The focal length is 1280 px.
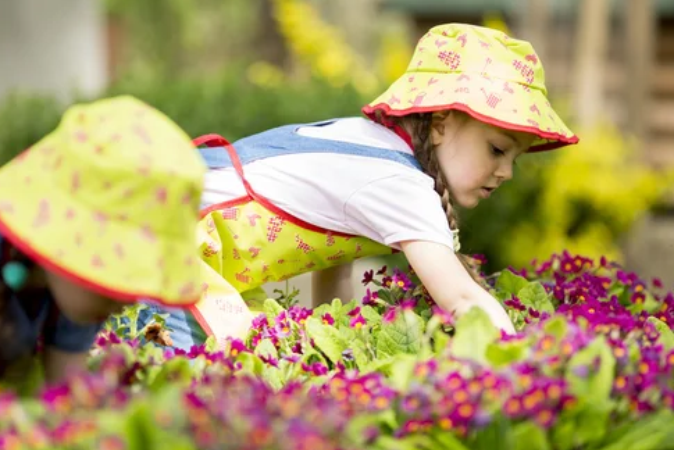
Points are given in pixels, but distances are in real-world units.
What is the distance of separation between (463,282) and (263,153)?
2.67ft

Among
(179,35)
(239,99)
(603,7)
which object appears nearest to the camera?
(239,99)

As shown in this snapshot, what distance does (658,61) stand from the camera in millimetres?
14075

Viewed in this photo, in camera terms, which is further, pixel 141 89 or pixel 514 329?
pixel 141 89

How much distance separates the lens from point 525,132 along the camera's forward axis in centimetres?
353

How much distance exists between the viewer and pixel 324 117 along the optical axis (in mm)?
8215

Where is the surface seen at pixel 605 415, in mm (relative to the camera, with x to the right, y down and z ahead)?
(545, 388, 2601)

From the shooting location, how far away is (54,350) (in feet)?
9.12

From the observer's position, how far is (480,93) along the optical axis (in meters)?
3.46

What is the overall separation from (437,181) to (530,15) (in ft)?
24.0

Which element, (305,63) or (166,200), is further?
(305,63)

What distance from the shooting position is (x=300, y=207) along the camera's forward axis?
3.63 m

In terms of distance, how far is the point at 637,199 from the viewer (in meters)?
9.38

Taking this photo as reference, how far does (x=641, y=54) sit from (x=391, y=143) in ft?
25.0

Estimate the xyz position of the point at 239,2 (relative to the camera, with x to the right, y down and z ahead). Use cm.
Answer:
(-188, -430, 2476)

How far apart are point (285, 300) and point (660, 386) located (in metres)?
1.55

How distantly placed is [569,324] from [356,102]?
5.88m

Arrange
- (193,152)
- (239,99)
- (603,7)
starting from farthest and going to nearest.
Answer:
(603,7), (239,99), (193,152)

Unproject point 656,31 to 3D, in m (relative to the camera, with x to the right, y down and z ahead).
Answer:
(3.49, -2.12, 14.00)

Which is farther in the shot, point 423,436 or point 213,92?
point 213,92

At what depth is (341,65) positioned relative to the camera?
11.3 metres

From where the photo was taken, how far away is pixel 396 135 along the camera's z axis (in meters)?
3.67

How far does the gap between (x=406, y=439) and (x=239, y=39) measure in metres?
26.6
